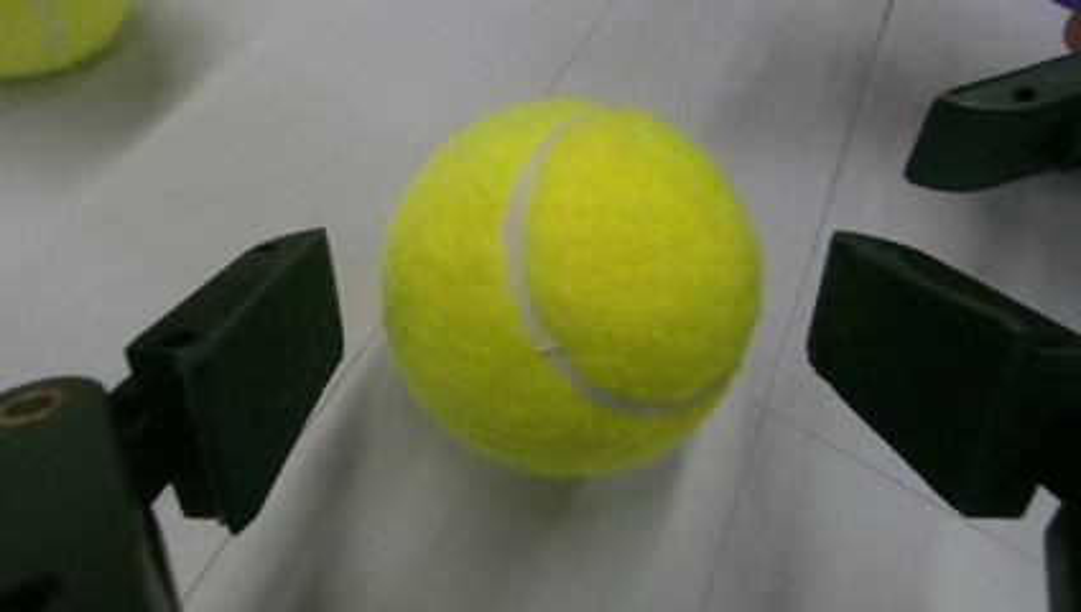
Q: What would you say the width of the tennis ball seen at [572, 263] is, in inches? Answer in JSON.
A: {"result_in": 2.3}
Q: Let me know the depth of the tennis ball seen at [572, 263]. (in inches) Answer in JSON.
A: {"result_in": 2.9}
